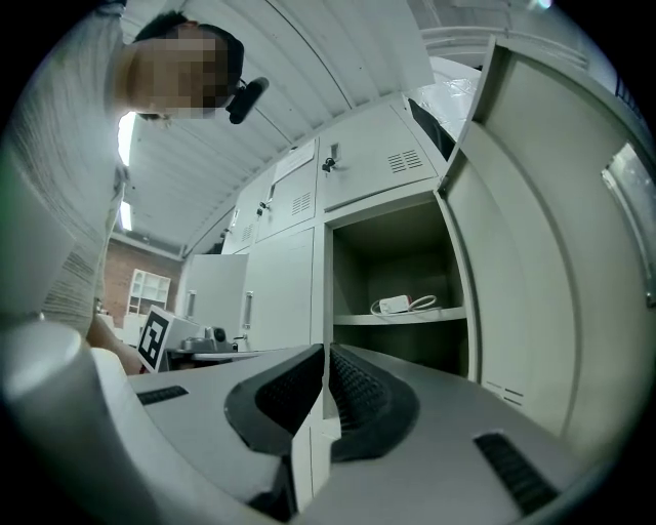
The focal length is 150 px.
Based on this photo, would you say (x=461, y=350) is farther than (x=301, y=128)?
No

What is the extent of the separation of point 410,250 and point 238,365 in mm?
621

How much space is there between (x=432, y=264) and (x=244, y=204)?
908 millimetres

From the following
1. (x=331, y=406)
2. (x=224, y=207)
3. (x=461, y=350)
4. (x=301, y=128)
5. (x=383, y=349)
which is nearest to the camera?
(x=331, y=406)

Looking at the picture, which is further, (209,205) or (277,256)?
(209,205)

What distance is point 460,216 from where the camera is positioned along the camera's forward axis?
7.83 inches

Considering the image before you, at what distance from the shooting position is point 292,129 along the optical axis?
4.259 ft

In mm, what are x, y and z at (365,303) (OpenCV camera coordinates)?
(149, 155, 603)

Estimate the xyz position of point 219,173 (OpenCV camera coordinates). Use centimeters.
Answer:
(-147.6, -123.7, 167.2)

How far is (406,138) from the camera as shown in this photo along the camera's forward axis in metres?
0.303

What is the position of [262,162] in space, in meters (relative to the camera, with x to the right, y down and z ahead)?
(-0.819, -1.279, 1.647)

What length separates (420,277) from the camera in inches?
22.46

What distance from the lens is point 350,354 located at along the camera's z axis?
0.305ft

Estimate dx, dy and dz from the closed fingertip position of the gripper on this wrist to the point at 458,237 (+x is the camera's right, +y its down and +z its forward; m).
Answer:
(0.214, -0.096, 0.096)

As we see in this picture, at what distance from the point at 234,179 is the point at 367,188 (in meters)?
2.311

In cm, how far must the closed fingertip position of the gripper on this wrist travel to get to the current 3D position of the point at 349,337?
36.6

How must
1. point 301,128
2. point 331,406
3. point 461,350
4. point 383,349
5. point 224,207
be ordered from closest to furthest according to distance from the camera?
point 331,406 → point 461,350 → point 383,349 → point 301,128 → point 224,207

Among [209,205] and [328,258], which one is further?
[209,205]

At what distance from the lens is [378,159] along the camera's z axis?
326 mm

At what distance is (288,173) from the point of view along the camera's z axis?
0.543 meters

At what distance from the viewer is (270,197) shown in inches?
22.14

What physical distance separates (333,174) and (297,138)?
5.137ft

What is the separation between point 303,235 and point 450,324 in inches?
23.46

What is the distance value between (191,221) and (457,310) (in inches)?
153.60

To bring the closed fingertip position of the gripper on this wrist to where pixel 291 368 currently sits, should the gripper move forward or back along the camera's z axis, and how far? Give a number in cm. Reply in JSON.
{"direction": "back", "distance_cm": 3.3}

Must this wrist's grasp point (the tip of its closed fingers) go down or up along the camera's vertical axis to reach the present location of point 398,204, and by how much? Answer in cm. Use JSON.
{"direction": "up", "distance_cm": 17.6}

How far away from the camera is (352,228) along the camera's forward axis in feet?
1.255
